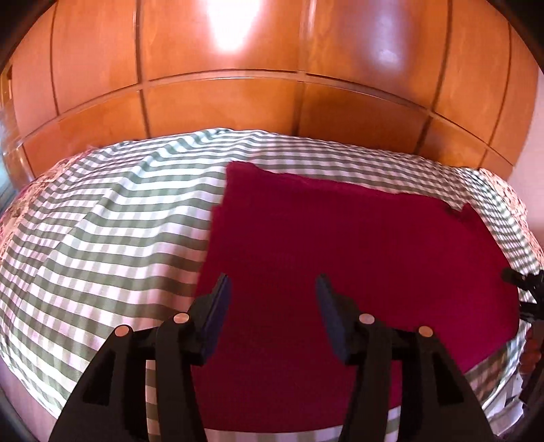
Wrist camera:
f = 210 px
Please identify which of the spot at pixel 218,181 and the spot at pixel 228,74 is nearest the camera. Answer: spot at pixel 218,181
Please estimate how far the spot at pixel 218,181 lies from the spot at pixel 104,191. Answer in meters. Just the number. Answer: 0.201
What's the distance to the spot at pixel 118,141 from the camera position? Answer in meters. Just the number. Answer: 0.454
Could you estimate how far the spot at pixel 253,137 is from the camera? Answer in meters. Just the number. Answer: 0.407
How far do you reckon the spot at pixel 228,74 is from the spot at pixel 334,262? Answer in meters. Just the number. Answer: 0.445
